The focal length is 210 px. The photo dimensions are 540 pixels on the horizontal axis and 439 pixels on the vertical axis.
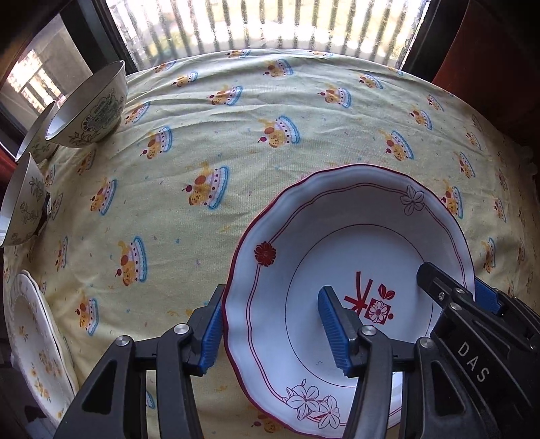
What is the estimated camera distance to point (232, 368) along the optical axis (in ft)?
0.388

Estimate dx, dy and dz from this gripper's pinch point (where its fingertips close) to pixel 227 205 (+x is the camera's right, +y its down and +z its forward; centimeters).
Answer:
(-3.2, -5.7, 1.6)

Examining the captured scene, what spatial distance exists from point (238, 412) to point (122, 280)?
0.445 ft

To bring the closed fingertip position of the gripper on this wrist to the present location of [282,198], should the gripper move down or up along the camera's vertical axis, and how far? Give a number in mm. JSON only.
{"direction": "up", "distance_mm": 56}

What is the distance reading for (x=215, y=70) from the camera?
7.60 inches

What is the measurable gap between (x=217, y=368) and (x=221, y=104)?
0.764 ft

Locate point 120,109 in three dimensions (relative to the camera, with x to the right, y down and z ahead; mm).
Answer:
(-169, -142, 153)

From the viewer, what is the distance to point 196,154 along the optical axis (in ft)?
0.524

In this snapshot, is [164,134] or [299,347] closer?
[299,347]

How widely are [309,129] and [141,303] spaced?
19.9cm

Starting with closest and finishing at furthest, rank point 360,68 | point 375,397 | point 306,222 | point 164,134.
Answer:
point 375,397 < point 306,222 < point 164,134 < point 360,68

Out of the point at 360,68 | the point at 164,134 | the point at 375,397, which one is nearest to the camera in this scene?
the point at 375,397

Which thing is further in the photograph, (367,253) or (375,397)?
(367,253)

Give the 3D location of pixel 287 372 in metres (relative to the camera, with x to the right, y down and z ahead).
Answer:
(0.008, 0.070, 0.090)

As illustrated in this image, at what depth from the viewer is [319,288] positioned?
0.122m

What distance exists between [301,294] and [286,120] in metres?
0.148

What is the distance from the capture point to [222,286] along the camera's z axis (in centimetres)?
10.8

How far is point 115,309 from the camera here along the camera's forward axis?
0.417 ft

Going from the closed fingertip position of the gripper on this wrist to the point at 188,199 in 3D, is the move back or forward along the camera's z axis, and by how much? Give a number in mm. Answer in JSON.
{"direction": "forward", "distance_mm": 19}

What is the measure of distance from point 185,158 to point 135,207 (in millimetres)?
61

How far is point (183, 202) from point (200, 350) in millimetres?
116

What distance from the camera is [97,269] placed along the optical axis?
0.443ft

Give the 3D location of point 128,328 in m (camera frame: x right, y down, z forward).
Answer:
(-0.115, 0.074, 0.124)

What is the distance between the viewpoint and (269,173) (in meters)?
0.153

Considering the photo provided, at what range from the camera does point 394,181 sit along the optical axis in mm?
119

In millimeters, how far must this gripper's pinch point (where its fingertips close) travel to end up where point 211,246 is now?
51

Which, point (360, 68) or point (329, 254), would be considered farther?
point (360, 68)
